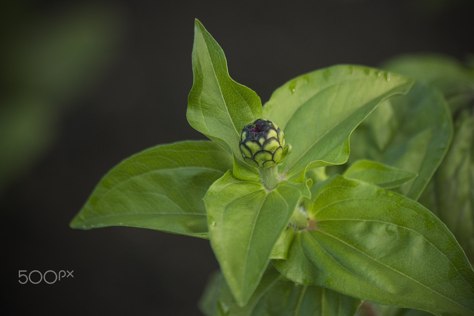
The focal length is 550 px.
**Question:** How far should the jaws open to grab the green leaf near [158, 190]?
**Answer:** 0.024m.

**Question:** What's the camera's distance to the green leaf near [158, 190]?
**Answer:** 0.155m.

